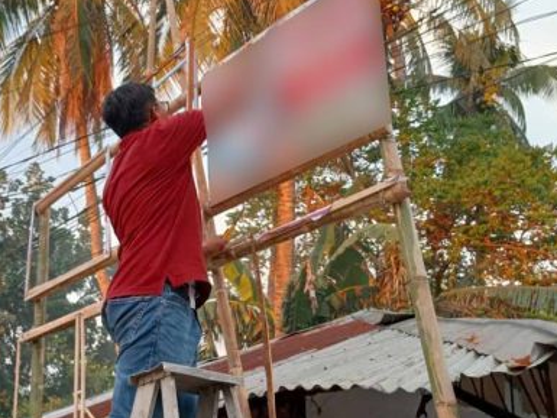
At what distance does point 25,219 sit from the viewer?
24007 millimetres

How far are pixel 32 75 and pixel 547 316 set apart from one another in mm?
9259

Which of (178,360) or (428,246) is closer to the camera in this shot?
(178,360)

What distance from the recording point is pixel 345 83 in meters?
2.84

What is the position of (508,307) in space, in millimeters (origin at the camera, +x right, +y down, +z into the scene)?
(3341, 1445, 11566)

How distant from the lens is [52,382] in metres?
25.0

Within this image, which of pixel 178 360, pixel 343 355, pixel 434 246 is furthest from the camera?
pixel 434 246

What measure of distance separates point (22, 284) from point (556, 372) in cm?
2057

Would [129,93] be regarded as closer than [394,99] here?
Yes

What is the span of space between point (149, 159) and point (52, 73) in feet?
38.7

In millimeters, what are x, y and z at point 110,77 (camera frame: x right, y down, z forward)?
(-3106, -2440, 14049)

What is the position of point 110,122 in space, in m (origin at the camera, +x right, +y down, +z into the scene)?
(-0.65, -0.34, 2.93)

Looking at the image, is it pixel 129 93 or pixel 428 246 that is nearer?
pixel 129 93

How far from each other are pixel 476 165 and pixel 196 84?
9583mm

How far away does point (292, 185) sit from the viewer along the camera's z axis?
1161 cm

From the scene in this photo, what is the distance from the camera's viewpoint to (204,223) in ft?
10.8

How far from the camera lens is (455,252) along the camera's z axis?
40.9ft

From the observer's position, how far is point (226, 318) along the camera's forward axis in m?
3.24

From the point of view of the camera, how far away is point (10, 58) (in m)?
13.8

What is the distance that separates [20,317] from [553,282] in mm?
17013

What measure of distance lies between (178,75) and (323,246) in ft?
25.1

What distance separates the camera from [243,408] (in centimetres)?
288

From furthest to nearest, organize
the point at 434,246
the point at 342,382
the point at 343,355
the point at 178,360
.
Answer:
the point at 434,246 > the point at 343,355 > the point at 342,382 > the point at 178,360
